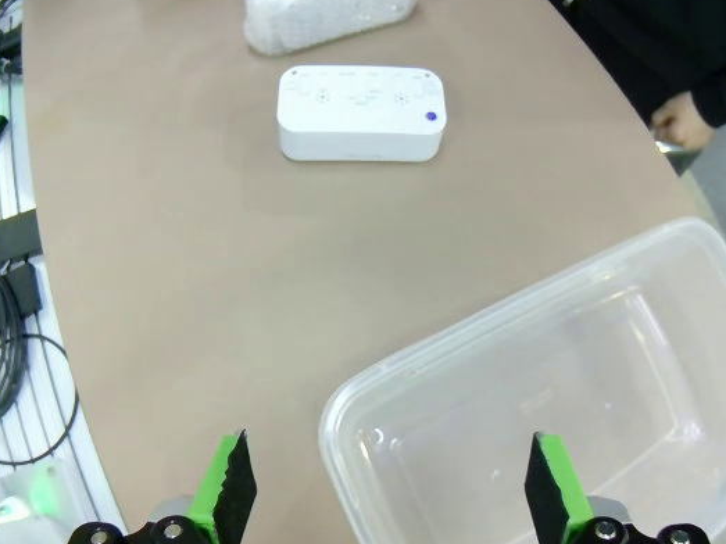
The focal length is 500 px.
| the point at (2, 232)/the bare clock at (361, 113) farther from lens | point at (2, 232) |
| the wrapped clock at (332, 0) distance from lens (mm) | 413 |
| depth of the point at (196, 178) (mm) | 415 |
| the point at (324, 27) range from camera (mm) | 442 |
